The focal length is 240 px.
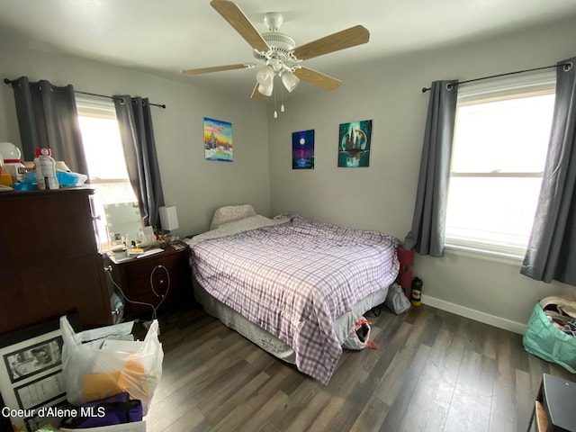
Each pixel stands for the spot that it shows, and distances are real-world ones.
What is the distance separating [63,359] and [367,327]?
1995mm

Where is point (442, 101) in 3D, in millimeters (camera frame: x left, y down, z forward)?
(-1391, -1034, 2164)

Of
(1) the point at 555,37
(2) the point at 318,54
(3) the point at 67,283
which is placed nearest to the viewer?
(3) the point at 67,283

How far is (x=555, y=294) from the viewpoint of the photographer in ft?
6.48

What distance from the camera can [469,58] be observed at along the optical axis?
2096 millimetres

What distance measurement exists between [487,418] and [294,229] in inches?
87.5

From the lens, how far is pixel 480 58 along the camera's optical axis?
6.73ft

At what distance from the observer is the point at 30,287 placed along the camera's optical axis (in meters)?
1.16

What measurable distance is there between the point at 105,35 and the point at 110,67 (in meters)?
0.62

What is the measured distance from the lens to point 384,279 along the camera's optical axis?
88.3 inches

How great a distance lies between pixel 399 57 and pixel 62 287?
3.08m

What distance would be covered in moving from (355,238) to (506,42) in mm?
2058

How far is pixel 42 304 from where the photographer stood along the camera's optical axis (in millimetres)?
1204

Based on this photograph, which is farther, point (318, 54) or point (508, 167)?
point (508, 167)

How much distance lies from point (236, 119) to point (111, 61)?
4.82 ft

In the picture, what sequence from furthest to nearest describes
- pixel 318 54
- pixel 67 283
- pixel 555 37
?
pixel 555 37
pixel 318 54
pixel 67 283

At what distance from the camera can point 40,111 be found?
6.40ft

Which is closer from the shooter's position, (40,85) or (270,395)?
(270,395)

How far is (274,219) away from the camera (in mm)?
3564

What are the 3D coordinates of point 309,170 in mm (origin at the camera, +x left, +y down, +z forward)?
(-298, -641, 3385)

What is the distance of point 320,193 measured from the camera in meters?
3.31

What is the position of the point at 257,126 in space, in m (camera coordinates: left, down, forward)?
(0.46, -1.37, 3.66)

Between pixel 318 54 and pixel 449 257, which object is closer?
pixel 318 54
